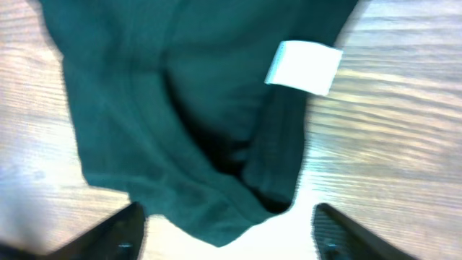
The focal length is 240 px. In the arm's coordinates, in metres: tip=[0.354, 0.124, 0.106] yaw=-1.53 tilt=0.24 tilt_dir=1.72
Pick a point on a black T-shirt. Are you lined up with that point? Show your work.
Black T-shirt: pixel (190, 133)
Going straight down, the gripper lands at: (260, 117)
Gap right in the picture ≈ -0.060 m
Gap up in the picture ≈ -0.021 m
Picture right, in the arm's axes = (cos(yaw), sin(yaw)) = (cos(-1.53), sin(-1.53)) = (0.041, -0.999)
Picture up, in the arm's axes = (-sin(yaw), cos(yaw)) = (0.999, 0.041)
Move = gap right × picture right + gap up × picture up = -0.060 × (0.041, -0.999) + (-0.021) × (0.999, 0.041) = (-0.023, 0.059) m
Target = tip + move = (0.354, 0.124) + (-0.023, 0.059) = (0.331, 0.183) m
Length of the move = √((-0.023)² + 0.059²) = 0.063 m
Lined up (within 0.02 m)? 0.063 ≥ 0.02, so no
